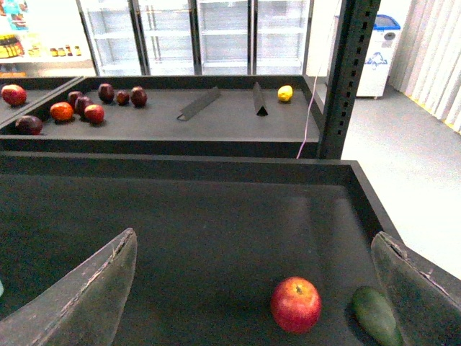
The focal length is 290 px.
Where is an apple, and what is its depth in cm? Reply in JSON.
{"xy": [294, 305], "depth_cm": 44.6}
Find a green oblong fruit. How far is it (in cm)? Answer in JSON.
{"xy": [377, 316], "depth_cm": 44.4}
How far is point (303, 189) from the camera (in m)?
0.795
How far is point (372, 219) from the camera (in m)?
0.625
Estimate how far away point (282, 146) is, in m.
0.884
